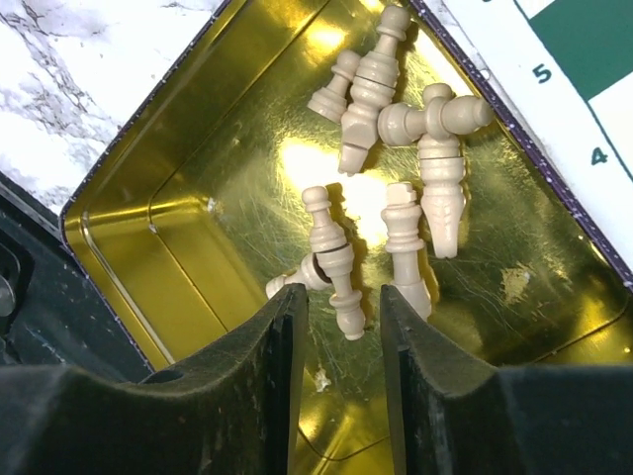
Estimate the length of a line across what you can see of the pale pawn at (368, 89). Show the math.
Actual size ≈ 1.6 cm
Edges: (352, 84), (392, 97)
Size in the image = sqrt((392 - 352)^2 + (97 - 84)^2) = 42 px
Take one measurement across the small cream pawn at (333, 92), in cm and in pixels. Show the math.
Actual size ≈ 2.7 cm
Edges: (322, 115), (354, 52)
Size in the image = sqrt((354 - 322)^2 + (115 - 52)^2) = 71 px
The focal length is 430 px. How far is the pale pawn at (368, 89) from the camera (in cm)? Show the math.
Depth = focal length * actual size / size in the image = 430 * 1.6 / 42 = 16.4 cm
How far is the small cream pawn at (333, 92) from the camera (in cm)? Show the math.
Depth = focal length * actual size / size in the image = 430 * 2.7 / 71 = 16.4 cm
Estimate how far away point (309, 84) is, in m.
0.185
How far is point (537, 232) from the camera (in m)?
0.165
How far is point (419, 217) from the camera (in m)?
0.169
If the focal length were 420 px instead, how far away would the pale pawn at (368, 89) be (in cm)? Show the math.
Depth = focal length * actual size / size in the image = 420 * 1.6 / 42 = 16.0 cm
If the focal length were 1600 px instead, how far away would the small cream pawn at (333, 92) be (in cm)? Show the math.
Depth = focal length * actual size / size in the image = 1600 * 2.7 / 71 = 60.8 cm
